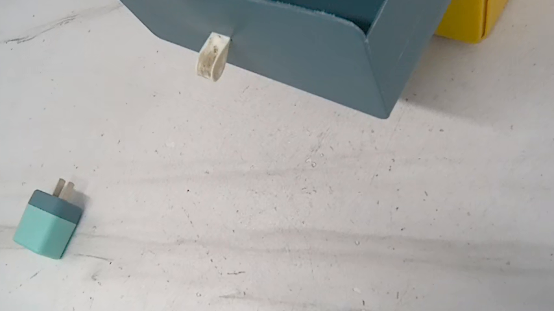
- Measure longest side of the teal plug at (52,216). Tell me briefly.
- Somewhere around 0.066 m.
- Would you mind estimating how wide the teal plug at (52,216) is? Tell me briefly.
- Close to 0.046 m.
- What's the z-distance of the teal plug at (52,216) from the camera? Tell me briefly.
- Somewhere near 0.360 m.
